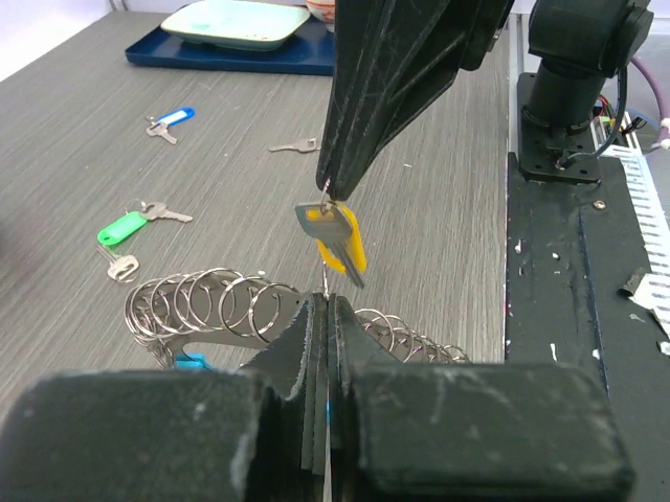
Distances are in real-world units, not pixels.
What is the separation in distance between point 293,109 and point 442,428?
504mm

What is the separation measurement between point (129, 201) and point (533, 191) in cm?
38.6

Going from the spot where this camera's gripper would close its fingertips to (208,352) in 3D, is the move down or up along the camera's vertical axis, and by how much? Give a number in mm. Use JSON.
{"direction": "down", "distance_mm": 52}

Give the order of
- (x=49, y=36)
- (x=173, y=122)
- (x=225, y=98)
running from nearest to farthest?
(x=173, y=122) < (x=225, y=98) < (x=49, y=36)

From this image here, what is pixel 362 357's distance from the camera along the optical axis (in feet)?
0.288

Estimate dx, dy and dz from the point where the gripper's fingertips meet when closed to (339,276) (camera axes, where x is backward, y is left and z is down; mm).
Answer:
(-176, -6, 0)

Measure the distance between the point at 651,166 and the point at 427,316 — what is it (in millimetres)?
284

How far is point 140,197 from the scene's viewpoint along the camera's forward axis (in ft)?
1.327

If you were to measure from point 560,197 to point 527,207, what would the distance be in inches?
1.40

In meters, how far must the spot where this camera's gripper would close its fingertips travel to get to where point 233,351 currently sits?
0.164

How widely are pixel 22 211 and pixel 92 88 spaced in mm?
247

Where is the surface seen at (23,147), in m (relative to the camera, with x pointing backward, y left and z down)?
(-0.473, 0.364, -0.123)

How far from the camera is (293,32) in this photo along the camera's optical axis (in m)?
0.579

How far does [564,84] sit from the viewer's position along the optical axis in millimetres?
385

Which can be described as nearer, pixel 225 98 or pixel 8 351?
pixel 8 351

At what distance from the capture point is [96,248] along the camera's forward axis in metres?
0.363

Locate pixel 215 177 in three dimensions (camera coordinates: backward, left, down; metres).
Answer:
(-0.418, 0.123, -0.077)

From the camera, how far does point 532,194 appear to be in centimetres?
37.6

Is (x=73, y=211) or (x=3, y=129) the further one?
(x=3, y=129)

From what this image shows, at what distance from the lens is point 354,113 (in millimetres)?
143

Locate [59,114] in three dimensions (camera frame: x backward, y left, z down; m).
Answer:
(-0.519, 0.353, -0.177)

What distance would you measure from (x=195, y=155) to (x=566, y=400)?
1.517 feet

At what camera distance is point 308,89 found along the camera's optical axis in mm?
524

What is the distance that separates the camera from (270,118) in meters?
0.484

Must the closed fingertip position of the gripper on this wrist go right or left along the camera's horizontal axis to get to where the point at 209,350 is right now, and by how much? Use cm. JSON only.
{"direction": "left", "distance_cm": 8.6}

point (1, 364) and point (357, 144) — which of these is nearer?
point (357, 144)

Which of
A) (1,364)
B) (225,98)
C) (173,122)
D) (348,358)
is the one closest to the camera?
(348,358)
